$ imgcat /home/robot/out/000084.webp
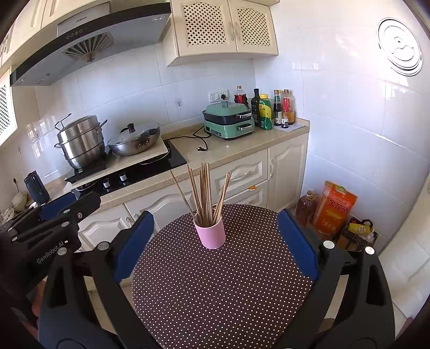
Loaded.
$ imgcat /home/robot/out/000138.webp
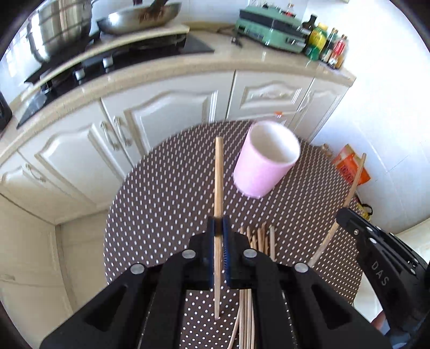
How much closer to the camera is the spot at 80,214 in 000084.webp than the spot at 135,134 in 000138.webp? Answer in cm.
40.0 cm
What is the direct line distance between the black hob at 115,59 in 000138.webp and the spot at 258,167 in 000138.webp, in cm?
55.9 cm
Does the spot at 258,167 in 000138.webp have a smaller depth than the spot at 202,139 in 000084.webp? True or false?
true
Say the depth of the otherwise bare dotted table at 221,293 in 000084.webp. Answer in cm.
33.3 cm
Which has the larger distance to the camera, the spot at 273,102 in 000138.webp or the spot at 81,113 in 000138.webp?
the spot at 273,102 in 000138.webp
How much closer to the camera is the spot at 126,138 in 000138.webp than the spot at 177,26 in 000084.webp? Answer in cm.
15.5 cm
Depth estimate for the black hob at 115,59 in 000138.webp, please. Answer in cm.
35.6 cm
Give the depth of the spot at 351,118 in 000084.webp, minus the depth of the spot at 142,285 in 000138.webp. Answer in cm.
63.7 cm
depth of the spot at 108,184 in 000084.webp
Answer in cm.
68.0 cm
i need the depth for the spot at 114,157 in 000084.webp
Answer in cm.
81.5 cm
